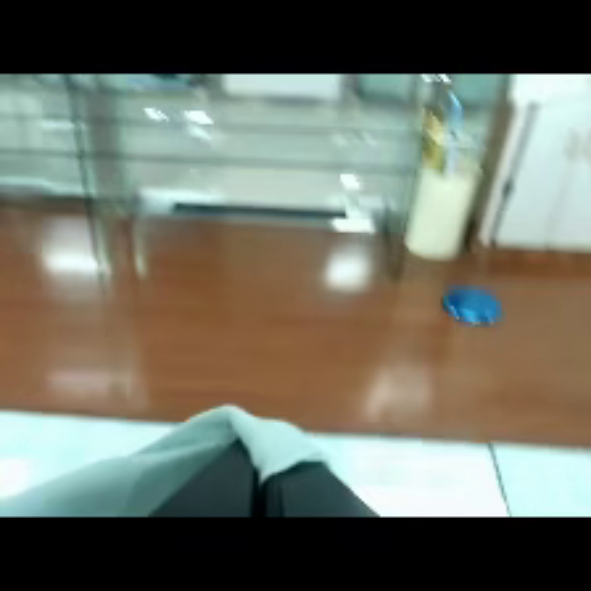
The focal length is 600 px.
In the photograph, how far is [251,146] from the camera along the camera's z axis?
1405 millimetres

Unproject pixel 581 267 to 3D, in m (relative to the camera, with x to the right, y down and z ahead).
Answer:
(0.714, -0.133, 1.334)

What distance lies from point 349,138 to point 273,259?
1.078ft

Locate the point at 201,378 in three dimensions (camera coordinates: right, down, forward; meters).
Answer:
(-0.093, 0.085, 1.025)

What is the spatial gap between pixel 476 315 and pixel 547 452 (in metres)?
0.349

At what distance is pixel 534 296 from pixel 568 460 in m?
0.445

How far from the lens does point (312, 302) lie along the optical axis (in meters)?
1.213

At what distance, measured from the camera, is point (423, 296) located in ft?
4.052

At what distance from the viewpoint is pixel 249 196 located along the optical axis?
148.0cm

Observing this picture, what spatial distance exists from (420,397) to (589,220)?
2.262 feet

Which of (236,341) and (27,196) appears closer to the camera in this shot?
(236,341)

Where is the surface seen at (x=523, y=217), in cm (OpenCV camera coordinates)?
(60.2, -25.0, 136.6)

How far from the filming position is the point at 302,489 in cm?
14.5

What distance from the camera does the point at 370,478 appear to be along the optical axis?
865 millimetres

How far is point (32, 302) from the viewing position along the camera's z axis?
3.882 feet

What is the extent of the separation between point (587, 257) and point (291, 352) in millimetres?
767

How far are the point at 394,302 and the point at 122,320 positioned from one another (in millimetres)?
538

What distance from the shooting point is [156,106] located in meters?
1.360

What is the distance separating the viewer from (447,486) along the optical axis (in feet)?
2.811
